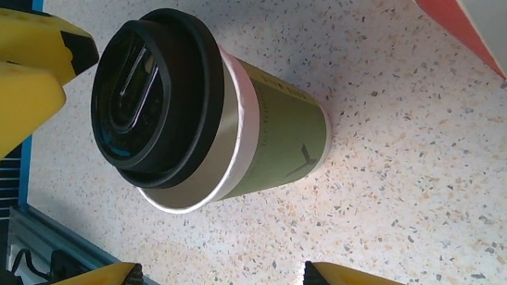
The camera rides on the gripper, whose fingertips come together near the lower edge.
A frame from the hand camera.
To get the tool pointing straight at the black lid at <157, 103>, which way do I go and by how much? A rough figure will do. Don't use digits. -> left: three centimetres / up: two centimetres
Does aligning the hand with the olive paper cup at <196, 126> involve moving right? Yes or no? -> no
Is the olive paper cup at <196, 126> beyond where the jaws end up after a 20 centimetres advance along their pointing direction? Yes or no? -> no
The black lid at <157, 103> is how far from the camera? A rough figure will do. Don't use digits. -> fifteen centimetres
